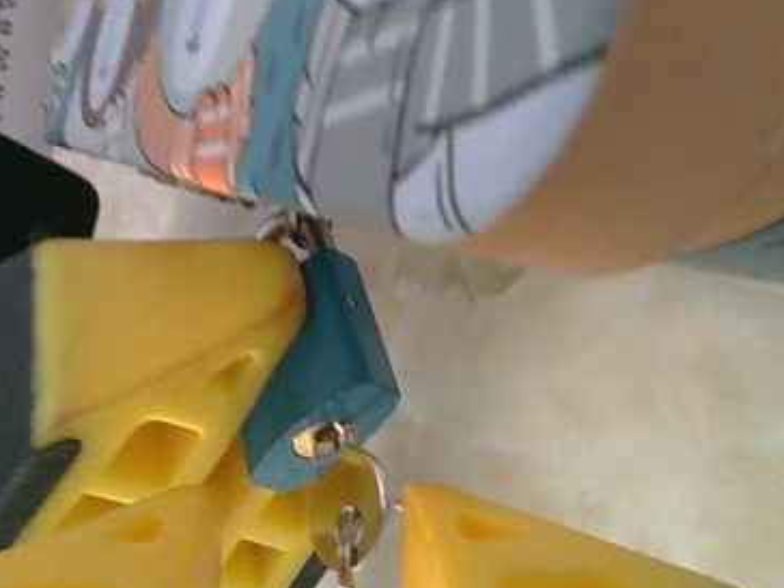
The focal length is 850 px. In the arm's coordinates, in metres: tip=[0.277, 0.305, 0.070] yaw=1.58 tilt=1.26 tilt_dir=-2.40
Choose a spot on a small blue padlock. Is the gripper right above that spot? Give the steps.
Small blue padlock: pixel (332, 390)
Spot straight below the gripper: (697, 517)
Offset right in the picture ≈ -0.006 m
Offset up in the picture ≈ 0.016 m
Picture right, in the arm's axes = (cos(yaw), sin(yaw)) = (cos(1.58), sin(1.58)) = (-0.009, 1.000)
Picture up, in the arm's axes = (-sin(yaw), cos(yaw)) = (-1.000, -0.009)
Move = offset right · picture right + offset up · picture up = -0.006 · (-0.009, 1.000) + 0.016 · (-1.000, -0.009) = (-0.016, -0.006) m
Goal = tip + move = (0.277, 0.305) + (-0.016, -0.006) = (0.261, 0.299) m
Distance to move = √((-0.016)² + (-0.006)²) = 0.017 m
Lined up (within 0.02 m)? 0.017 < 0.02, so yes
